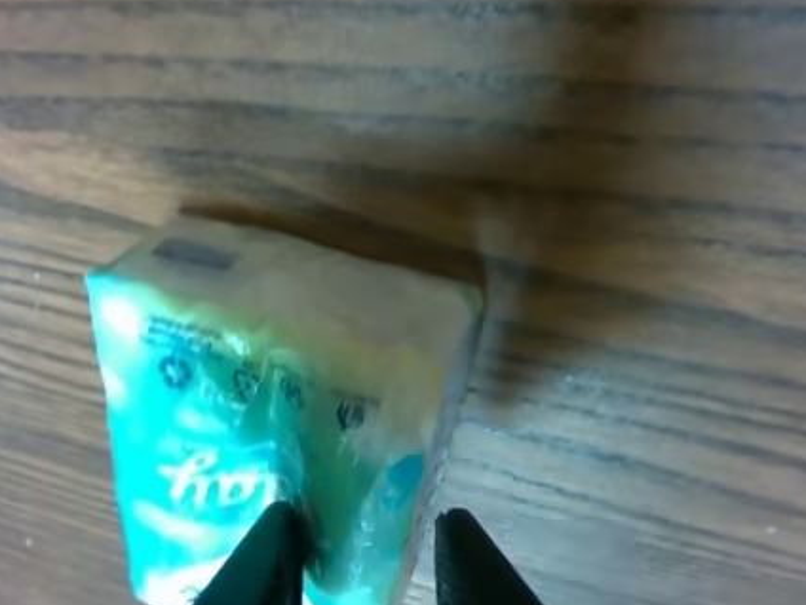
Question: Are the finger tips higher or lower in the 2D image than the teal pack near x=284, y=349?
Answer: lower

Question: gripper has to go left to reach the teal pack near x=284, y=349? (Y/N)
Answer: Y

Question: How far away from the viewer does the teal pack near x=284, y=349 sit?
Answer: 7.7 cm

